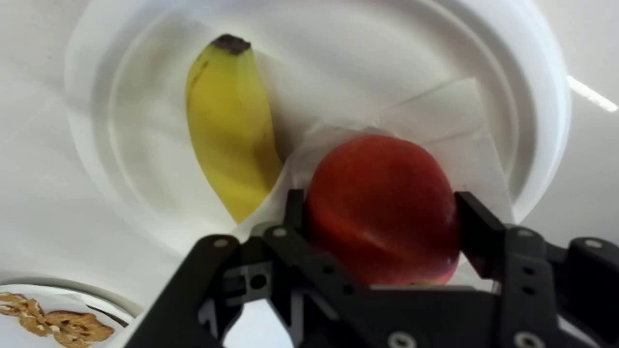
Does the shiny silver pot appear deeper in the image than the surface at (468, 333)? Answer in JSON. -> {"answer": null}
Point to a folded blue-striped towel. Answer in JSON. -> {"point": null}
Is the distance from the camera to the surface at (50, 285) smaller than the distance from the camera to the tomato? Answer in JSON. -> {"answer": false}
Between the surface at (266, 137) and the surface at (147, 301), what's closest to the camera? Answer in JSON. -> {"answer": "surface at (266, 137)"}
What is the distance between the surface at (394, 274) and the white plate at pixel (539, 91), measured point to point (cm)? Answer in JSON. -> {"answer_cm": 9.0}
